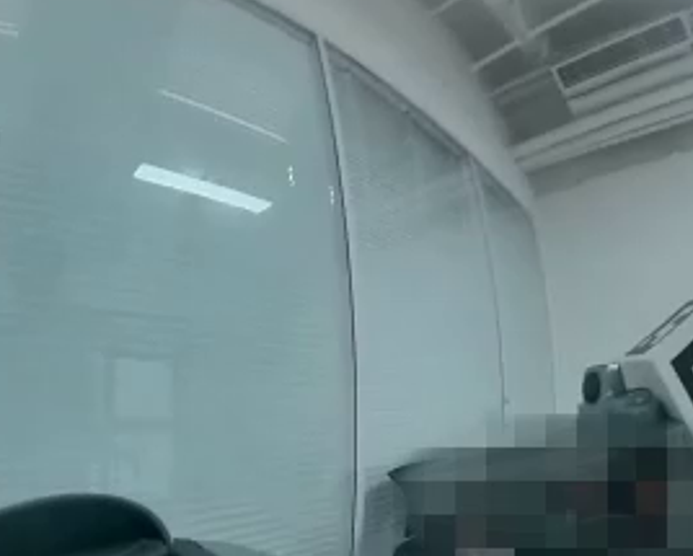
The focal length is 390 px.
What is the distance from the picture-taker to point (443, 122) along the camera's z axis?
195.3 centimetres

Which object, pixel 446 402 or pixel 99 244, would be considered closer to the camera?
pixel 99 244

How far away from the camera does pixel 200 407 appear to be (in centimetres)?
62.6

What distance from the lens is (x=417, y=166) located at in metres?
1.56

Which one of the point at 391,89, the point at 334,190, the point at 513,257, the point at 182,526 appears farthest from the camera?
the point at 513,257

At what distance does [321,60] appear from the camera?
1.25 metres

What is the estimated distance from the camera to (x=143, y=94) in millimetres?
700

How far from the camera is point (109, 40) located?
2.202 feet

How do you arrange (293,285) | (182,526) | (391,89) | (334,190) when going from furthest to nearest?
1. (391,89)
2. (334,190)
3. (293,285)
4. (182,526)

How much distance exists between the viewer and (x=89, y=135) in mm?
585

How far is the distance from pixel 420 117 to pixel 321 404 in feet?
4.44

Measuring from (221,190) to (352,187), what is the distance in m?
0.47

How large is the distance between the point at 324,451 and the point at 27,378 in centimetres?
64.8

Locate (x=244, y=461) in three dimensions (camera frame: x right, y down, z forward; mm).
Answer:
(-174, 347, 673)

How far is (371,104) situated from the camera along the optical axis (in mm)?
1420

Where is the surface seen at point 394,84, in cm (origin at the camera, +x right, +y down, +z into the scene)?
(22.7, -77.5, 163.4)

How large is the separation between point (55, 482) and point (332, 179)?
969mm

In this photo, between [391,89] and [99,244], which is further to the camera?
[391,89]

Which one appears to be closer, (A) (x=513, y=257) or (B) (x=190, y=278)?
(B) (x=190, y=278)

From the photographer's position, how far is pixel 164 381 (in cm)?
58.4

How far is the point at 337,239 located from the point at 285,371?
390 millimetres

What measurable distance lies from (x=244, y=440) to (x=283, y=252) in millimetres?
419

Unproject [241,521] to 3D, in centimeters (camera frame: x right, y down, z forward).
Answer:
(-16.7, 46.0, 63.8)
